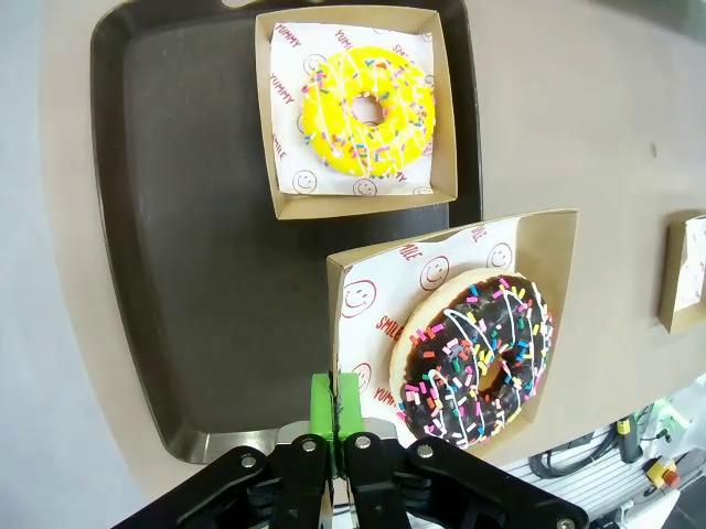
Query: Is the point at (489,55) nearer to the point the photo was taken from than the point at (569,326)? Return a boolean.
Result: True
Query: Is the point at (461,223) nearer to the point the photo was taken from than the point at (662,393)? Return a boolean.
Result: True
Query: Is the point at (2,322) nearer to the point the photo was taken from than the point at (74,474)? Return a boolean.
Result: True
